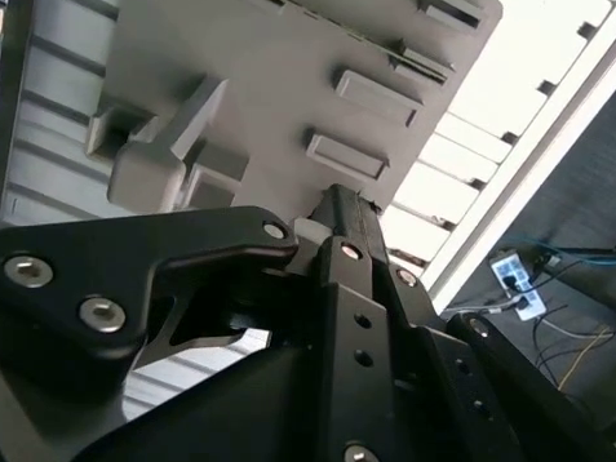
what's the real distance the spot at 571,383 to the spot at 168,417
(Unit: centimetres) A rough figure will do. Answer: About 179 centimetres
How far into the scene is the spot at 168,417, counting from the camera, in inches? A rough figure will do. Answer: About 3 inches
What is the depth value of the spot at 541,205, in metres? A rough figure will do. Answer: About 1.30 metres
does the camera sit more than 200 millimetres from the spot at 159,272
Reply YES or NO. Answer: NO
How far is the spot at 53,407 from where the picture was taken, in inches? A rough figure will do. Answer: About 3 inches
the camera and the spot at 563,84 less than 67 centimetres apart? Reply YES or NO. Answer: YES
